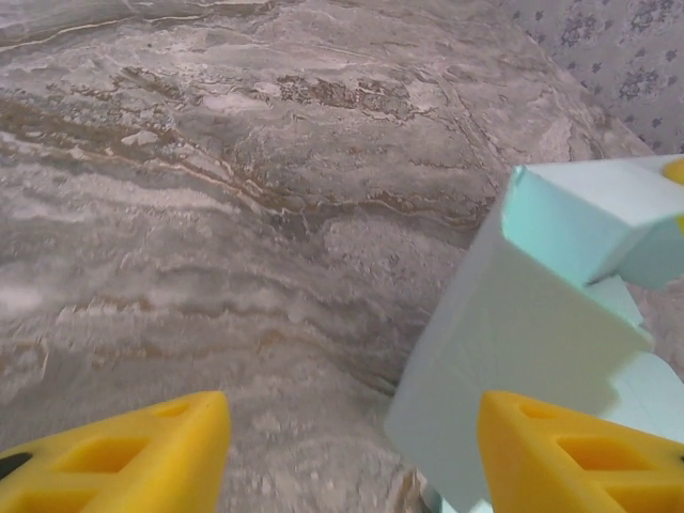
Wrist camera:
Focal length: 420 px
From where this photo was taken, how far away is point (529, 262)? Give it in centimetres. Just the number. 10.2
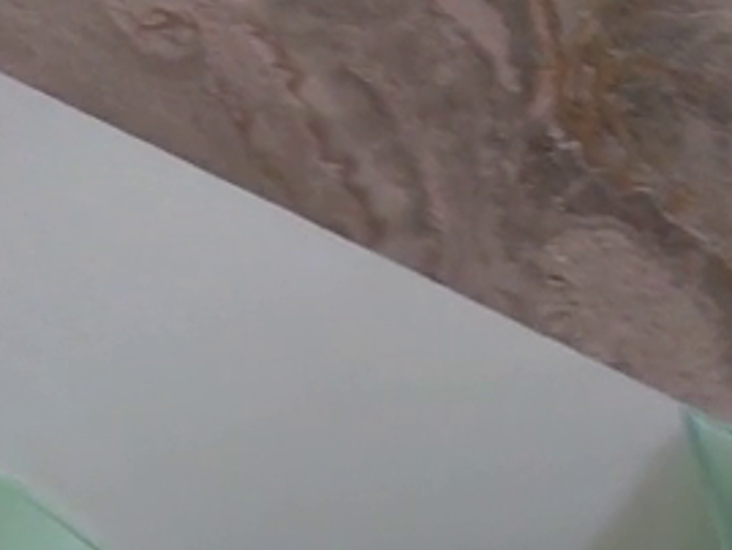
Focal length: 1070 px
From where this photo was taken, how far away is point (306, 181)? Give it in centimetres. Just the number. 30.3
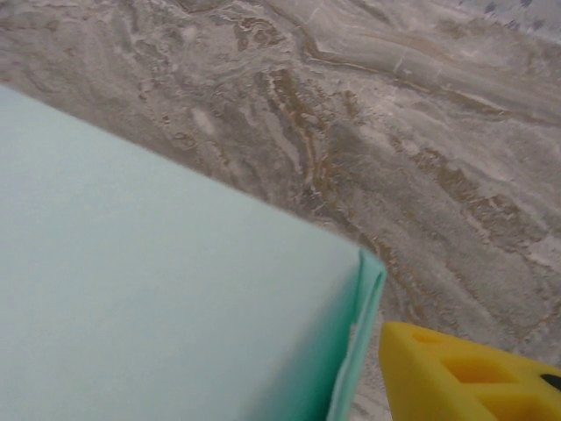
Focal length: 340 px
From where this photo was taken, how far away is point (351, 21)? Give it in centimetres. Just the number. 36.2
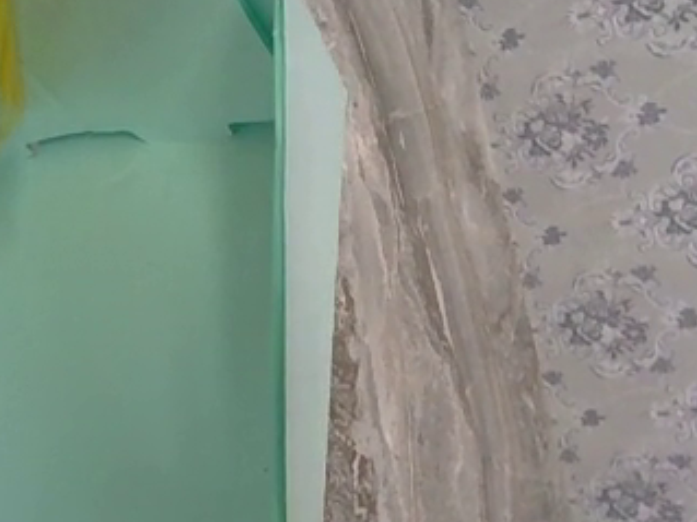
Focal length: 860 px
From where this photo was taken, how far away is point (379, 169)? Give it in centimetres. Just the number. 37.2
